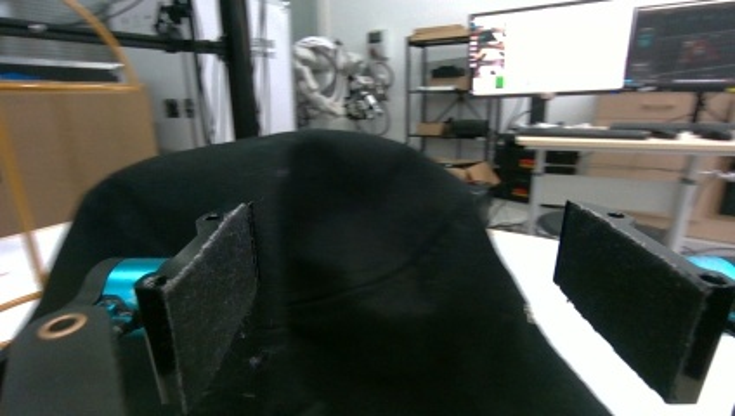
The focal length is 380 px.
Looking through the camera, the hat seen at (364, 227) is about 0.15 m away.
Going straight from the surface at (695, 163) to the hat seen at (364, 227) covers 2.15 m.
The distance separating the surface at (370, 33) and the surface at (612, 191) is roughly 2.64 m.
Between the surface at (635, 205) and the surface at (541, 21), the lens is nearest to the surface at (541, 21).
